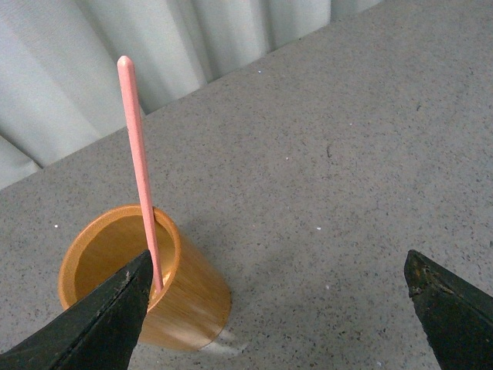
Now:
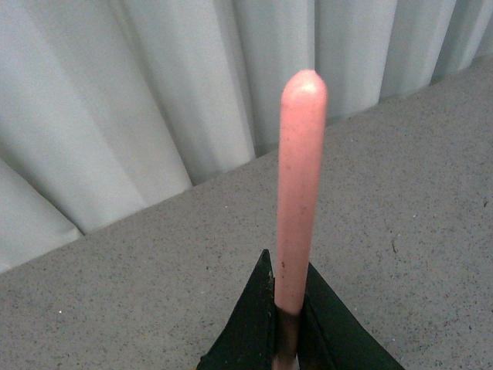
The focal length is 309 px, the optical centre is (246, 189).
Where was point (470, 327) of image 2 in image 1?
[387, 213]
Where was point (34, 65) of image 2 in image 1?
out of view
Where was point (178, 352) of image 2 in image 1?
hidden
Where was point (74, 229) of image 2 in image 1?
[31, 162]
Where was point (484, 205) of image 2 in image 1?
[416, 109]
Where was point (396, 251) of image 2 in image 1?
[329, 156]
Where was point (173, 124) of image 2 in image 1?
[115, 51]
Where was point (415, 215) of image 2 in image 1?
[351, 123]
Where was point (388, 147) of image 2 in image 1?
[334, 64]
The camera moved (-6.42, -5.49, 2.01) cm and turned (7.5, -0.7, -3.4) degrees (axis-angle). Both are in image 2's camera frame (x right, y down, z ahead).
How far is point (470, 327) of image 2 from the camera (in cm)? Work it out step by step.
Same point in image 1: (387, 213)
Lens distortion: small
Corrected for the turn = (387, 213) rotated by (-7.5, 0.7, 3.4) degrees = (392, 263)
Parallax in x = 392 − 470 = -78 px
Pixels from centre = 392 − 246 = 146 px
Depth = (focal length × move right − pixels from centre × move ahead) ÷ parallax = (309 × (-6.42) − 146 × 2.01) ÷ (-78) = (-1983.78 − 293.46) ÷ (-78) = -2277.24 ÷ (-78) = 29.2 cm
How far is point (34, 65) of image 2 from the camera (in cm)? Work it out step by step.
Same point in image 1: out of view, so can't triangulate
Depth ≈ 27.8 cm
